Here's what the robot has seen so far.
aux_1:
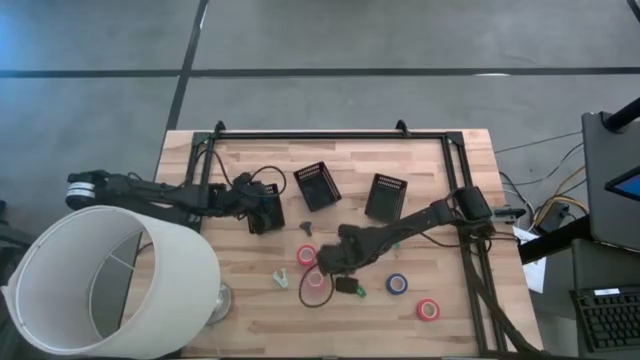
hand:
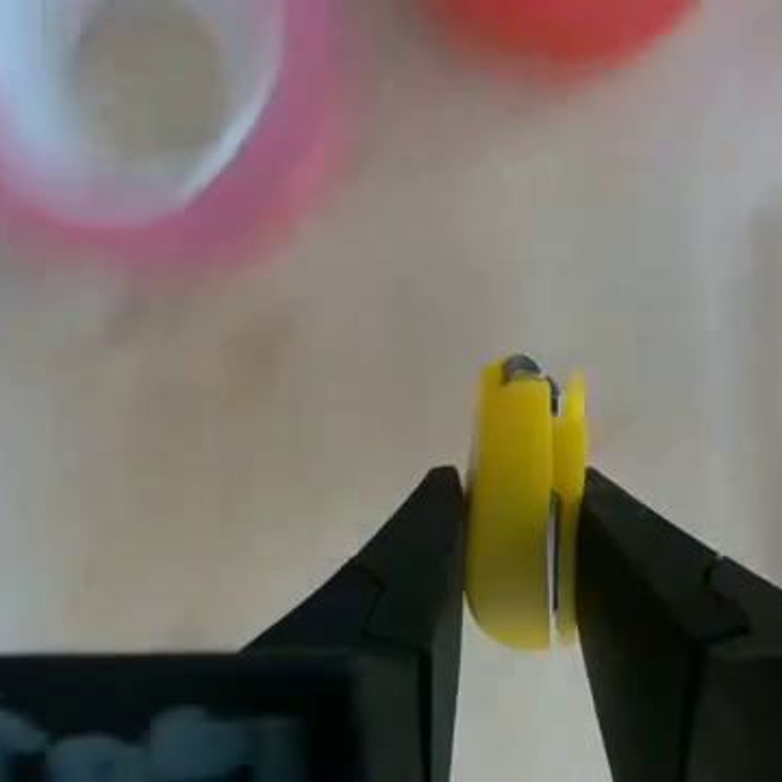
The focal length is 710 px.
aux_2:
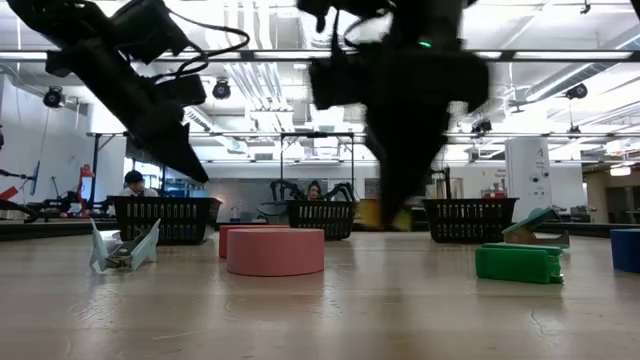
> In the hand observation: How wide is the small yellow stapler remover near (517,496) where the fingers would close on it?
1.5cm wide.
